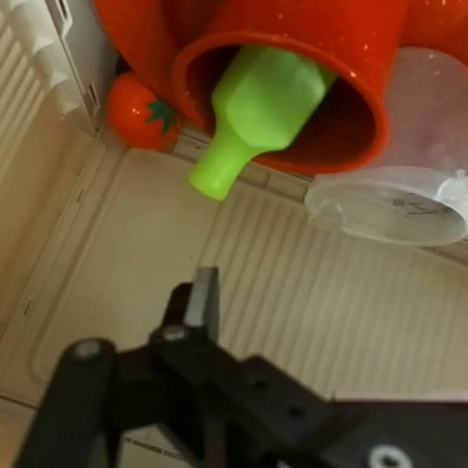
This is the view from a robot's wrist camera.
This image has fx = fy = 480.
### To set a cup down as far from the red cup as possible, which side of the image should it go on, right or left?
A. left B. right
A. left

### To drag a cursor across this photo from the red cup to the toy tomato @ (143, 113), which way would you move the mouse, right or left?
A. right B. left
B. left

